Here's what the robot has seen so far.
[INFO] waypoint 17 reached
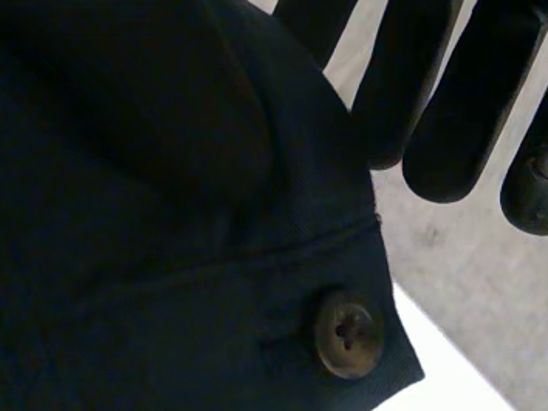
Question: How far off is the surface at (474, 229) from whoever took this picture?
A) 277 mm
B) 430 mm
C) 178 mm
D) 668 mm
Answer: D

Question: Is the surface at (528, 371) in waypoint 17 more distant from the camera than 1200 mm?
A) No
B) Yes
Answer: A

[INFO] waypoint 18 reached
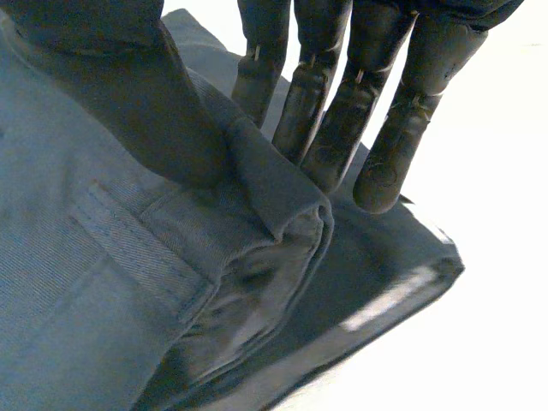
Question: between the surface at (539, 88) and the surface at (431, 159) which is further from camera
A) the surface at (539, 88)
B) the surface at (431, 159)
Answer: A

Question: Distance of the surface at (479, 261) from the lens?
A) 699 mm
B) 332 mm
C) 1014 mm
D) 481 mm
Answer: B

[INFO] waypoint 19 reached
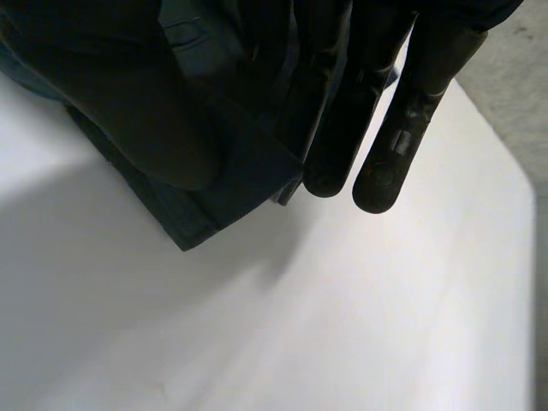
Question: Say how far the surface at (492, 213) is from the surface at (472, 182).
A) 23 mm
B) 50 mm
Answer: B

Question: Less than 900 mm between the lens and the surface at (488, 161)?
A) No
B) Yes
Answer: B

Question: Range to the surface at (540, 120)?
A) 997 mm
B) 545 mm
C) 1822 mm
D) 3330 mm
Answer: B

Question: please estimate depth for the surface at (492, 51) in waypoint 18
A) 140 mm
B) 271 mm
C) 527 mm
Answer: C

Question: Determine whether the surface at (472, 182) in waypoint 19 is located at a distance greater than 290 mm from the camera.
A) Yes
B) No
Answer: A

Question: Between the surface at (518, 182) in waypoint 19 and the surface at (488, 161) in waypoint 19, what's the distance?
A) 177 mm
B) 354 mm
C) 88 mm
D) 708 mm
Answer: C

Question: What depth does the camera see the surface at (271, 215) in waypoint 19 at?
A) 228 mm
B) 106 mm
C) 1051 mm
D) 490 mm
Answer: A

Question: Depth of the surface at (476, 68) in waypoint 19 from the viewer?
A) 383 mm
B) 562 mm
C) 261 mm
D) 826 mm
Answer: B

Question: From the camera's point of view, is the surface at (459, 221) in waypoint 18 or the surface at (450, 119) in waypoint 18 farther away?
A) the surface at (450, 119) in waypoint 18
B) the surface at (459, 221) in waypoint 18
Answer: A

